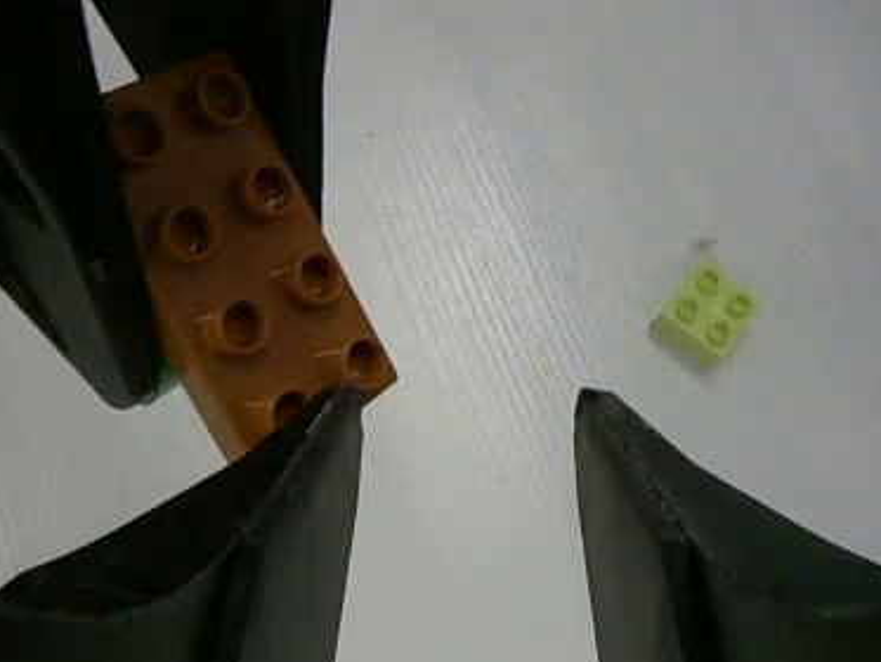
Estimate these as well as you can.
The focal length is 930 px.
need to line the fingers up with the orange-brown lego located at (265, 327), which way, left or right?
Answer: Left
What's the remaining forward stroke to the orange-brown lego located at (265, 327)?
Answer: Roughly 5 millimeters
